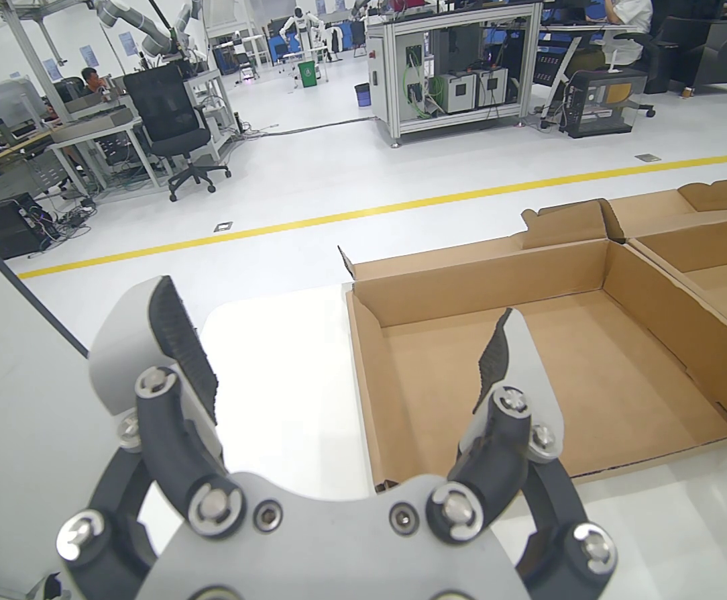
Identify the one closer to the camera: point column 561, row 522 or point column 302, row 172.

point column 561, row 522

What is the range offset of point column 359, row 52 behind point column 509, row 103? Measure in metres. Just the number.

3.01

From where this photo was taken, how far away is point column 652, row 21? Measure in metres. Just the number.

2.49

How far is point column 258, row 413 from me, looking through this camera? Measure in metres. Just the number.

0.34

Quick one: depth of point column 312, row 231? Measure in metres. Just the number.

2.00

